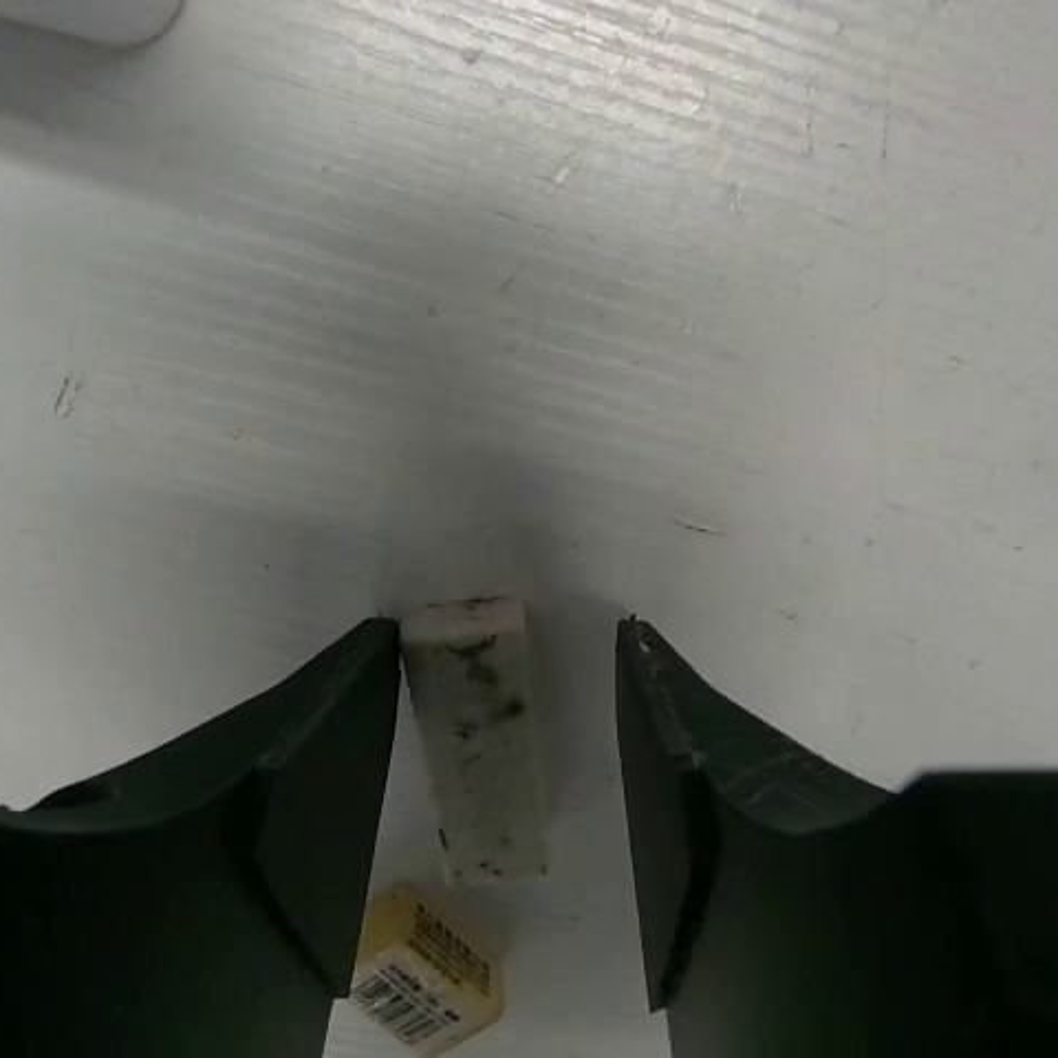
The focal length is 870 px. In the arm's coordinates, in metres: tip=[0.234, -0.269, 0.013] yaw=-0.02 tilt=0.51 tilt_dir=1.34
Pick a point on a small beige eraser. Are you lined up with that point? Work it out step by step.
Small beige eraser: at (466, 649)
Going straight down, the gripper lands at: (503, 634)
Gap right in the image ~ -0.007 m
Gap up in the image ~ 0.002 m
Image right, in the arm's axes = (cos(yaw), sin(yaw)) = (cos(-0.02), sin(-0.02)) = (1.000, -0.020)
Image up, in the arm's axes = (-sin(yaw), cos(yaw)) = (0.020, 1.000)
Move = gap right * image right + gap up * image up = -0.007 * (1.000, -0.020) + 0.002 * (0.020, 1.000) = (-0.007, 0.002) m
New position = tip + move = (0.234, -0.269) + (-0.007, 0.002) = (0.227, -0.267) m
Distance to move = sqrt((-0.007)**2 + 0.002**2) = 0.007 m
Lined up (within 0.02 m)? 0.007 < 0.02, so yes
